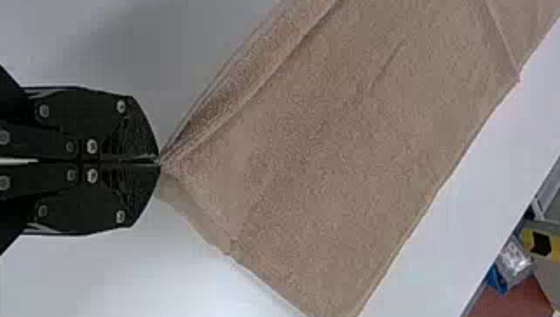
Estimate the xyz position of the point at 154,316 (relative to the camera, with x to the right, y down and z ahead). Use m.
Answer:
(-0.099, 0.125, 0.299)

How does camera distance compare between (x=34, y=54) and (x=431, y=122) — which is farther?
(x=431, y=122)

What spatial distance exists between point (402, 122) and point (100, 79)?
284mm

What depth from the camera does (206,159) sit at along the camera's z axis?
0.991 feet

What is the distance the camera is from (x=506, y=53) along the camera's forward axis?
453 millimetres

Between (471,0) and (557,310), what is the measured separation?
2.81 metres

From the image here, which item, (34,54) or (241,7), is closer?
(34,54)

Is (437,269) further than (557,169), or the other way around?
(557,169)

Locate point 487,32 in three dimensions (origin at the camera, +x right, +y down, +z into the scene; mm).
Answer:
(239, -146, 431)

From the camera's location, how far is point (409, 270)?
42.8 centimetres

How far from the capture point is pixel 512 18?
0.45m

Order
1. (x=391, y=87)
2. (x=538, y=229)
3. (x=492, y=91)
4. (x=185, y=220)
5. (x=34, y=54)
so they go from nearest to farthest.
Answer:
(x=34, y=54) < (x=185, y=220) < (x=391, y=87) < (x=492, y=91) < (x=538, y=229)

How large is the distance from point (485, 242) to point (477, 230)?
31 millimetres

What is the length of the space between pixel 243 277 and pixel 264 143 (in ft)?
0.39

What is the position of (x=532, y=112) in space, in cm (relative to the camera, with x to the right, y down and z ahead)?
(34.7, -6.3, 51.1)

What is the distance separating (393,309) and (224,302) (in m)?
0.21

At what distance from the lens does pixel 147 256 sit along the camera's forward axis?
0.958ft

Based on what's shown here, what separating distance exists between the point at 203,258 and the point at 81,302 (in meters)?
0.09

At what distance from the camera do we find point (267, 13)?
1.065 ft

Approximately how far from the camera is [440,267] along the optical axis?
1.497ft

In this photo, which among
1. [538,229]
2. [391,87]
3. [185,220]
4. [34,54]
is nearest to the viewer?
[34,54]

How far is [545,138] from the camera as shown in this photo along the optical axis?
21.13 inches

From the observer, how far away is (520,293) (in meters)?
2.22
